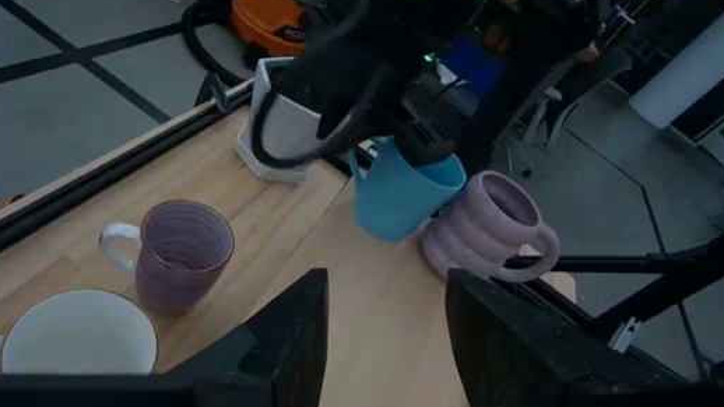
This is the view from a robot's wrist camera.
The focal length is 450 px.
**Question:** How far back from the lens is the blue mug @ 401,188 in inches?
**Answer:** 17.2 inches

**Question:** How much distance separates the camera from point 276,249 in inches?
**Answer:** 23.6 inches

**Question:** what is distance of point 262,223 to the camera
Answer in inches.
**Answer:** 24.4 inches

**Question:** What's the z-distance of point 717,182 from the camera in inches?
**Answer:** 206.3 inches

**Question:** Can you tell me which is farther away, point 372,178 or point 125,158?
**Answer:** Point 125,158

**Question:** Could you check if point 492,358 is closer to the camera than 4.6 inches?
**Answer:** Yes

